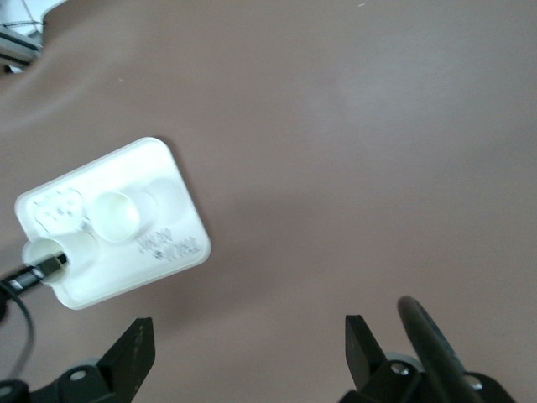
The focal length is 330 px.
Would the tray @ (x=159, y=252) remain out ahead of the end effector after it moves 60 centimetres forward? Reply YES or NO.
NO.

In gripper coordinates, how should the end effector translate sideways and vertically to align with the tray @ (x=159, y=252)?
Left: 17.4 centimetres, then down: 6.9 centimetres.

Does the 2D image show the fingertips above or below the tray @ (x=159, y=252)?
Below.

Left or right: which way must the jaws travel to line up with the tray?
left

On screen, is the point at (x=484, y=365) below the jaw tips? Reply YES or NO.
YES.

